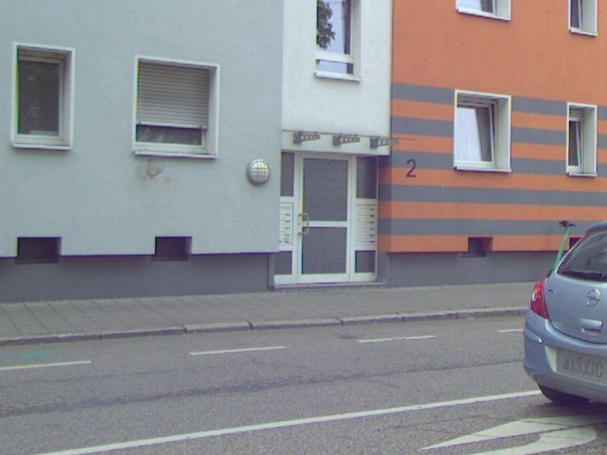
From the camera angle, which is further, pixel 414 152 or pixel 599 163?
pixel 599 163

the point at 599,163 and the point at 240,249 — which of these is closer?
the point at 240,249

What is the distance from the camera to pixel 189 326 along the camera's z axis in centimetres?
998

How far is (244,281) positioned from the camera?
13.0 meters

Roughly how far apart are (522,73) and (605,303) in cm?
1097

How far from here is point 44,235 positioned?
11.8 metres

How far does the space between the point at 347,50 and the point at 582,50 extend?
5299 millimetres

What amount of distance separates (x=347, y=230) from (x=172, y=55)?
4192 millimetres

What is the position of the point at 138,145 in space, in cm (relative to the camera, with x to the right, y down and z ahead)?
(-246, -119, 1237)

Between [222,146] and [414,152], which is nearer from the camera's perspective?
[222,146]

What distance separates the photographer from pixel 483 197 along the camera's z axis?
48.9ft

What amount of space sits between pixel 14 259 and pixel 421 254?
6.77 m

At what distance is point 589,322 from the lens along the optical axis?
17.0ft

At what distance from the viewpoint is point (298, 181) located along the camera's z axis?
45.0 feet

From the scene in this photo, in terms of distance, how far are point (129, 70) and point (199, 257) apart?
289 cm

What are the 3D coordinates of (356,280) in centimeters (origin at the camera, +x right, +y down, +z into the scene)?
(91, 85, 1386)

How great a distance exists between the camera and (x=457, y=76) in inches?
572

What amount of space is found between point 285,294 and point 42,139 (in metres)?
4.02

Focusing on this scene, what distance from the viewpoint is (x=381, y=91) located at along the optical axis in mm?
13932

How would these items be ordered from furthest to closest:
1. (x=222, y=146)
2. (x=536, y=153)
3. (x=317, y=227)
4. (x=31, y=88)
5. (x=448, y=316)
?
(x=536, y=153), (x=317, y=227), (x=222, y=146), (x=31, y=88), (x=448, y=316)

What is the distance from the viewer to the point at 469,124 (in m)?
15.3

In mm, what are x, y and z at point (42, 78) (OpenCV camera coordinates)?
(-3690, -2056, 11842)

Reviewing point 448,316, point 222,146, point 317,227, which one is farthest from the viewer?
point 317,227
